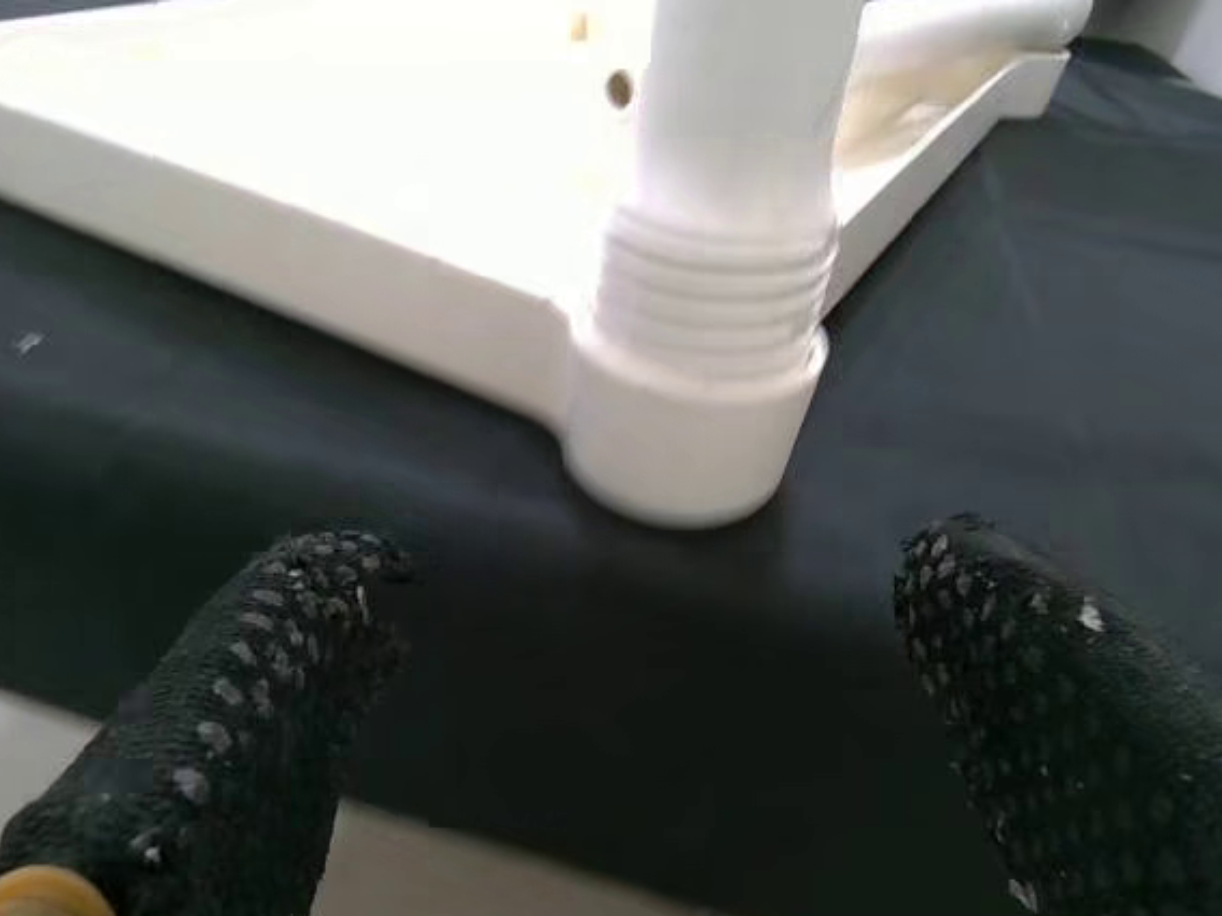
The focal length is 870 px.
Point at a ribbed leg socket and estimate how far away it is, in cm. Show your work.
Location: (707, 356)
Opposite edges: (684, 526), (707, 238)
Size in the image = √((707 - 684)² + (526 - 238)²) = 289 px
Real size ≈ 6.2 cm
Depth = focal length · real size / size in the image = 870 · 6.2 / 289 = 18.7 cm
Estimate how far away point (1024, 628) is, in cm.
7.8
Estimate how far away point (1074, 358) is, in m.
0.261
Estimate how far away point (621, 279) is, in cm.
17.9
